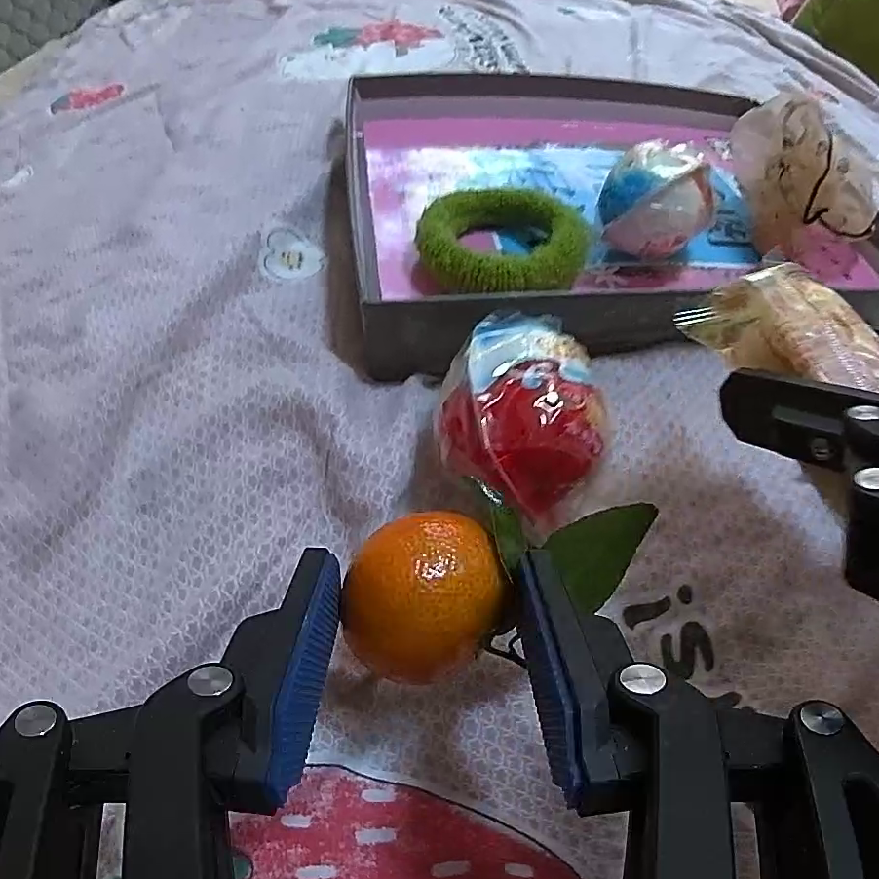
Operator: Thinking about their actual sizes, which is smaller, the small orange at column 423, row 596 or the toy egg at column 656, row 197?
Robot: small orange
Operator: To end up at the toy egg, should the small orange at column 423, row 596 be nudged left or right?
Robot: right
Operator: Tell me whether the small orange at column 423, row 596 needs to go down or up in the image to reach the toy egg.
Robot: up
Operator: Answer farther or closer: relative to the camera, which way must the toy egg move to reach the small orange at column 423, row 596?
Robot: closer
